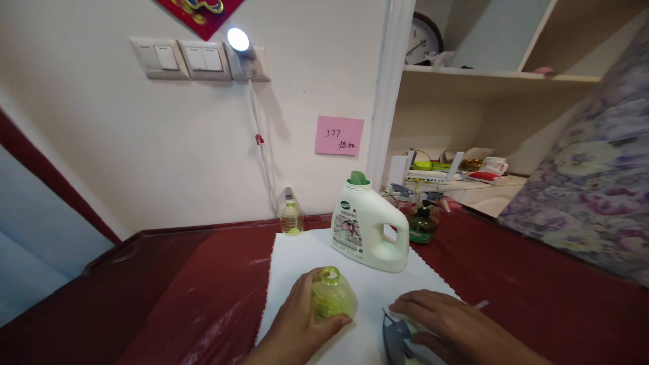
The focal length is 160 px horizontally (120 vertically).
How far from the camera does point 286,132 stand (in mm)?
452

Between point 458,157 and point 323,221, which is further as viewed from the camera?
point 458,157

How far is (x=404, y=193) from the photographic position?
500 mm

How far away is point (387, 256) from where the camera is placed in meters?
0.35

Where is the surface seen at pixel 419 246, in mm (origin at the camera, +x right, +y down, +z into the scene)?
(281, 238, 450)

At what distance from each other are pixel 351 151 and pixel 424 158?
0.66 meters

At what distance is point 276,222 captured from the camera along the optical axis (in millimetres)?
575

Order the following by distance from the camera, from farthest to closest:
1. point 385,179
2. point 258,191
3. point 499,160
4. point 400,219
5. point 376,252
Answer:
point 499,160, point 385,179, point 258,191, point 376,252, point 400,219

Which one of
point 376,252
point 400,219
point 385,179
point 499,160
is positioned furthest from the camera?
point 499,160

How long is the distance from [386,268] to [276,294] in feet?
0.82

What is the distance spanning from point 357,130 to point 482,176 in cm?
75.8

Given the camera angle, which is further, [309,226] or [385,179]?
[385,179]

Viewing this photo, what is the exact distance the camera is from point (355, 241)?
371mm

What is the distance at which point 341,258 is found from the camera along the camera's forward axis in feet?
1.33

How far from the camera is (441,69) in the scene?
1.473 ft

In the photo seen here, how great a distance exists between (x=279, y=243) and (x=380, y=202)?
1.093ft

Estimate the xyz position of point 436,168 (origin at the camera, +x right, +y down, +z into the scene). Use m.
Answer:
(0.626, -0.098, 0.850)

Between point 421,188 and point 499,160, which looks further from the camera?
point 499,160

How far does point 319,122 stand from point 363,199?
1.020 feet

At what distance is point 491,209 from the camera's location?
0.86 m

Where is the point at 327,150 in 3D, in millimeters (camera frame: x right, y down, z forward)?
(26, -130, 492)

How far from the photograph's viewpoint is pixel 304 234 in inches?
19.70

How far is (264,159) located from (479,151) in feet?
3.89
